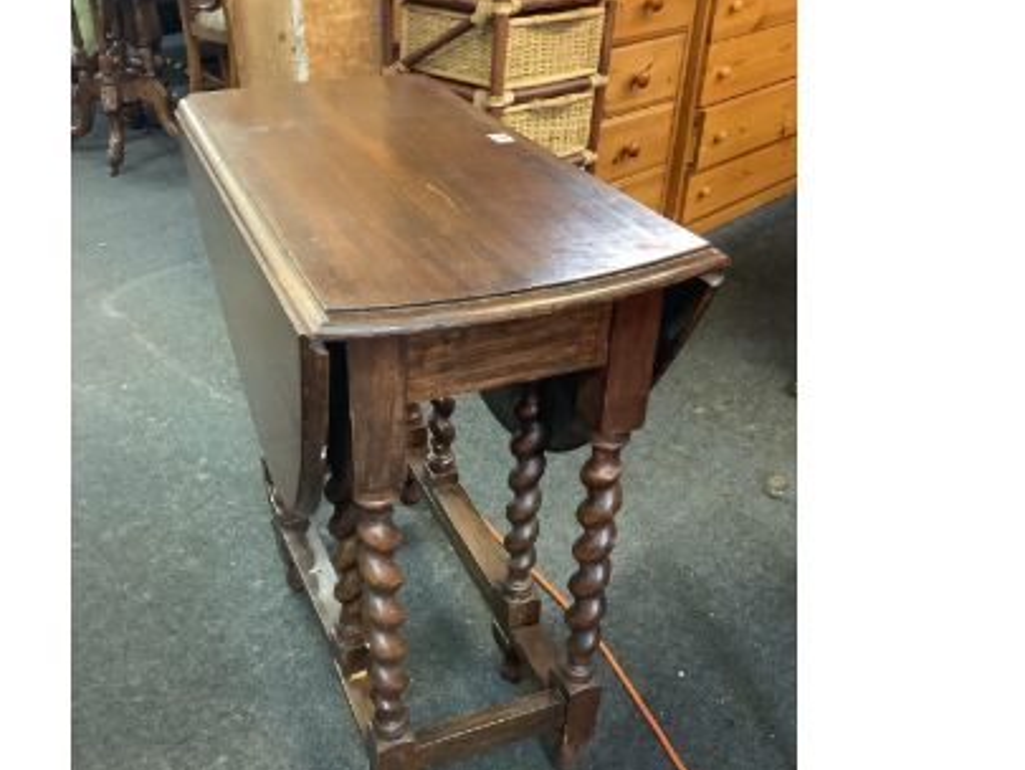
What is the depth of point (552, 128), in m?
2.086
